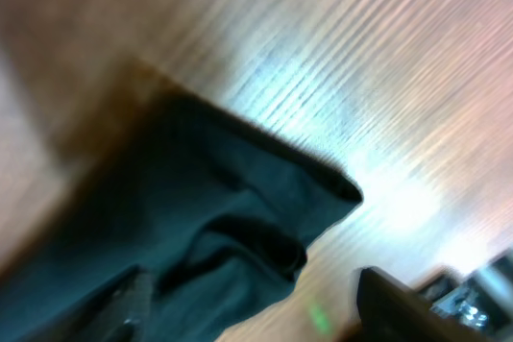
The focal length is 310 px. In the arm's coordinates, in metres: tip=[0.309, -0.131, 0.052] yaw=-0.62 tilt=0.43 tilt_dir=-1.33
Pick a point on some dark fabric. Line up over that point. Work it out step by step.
Dark fabric: pixel (211, 206)
Spot straight below the gripper: (212, 174)
Offset right in the image ≈ -0.003 m
Offset up in the image ≈ -0.015 m
Image right, in the arm's axes = (cos(yaw), sin(yaw)) = (cos(-0.62), sin(-0.62)) = (0.814, -0.581)
Image up, in the arm's axes = (-sin(yaw), cos(yaw)) = (0.581, 0.814)
Move = offset right × image right + offset up × image up = -0.003 × (0.814, -0.581) + (-0.015) × (0.581, 0.814) = (-0.011, -0.010) m
Target = tip + move = (0.309, -0.131) + (-0.011, -0.010) = (0.298, -0.141) m
Length of the move = √((-0.011)² + (-0.010)²) = 0.015 m
Lined up already (within 0.02 m)? 0.015 < 0.02, so yes
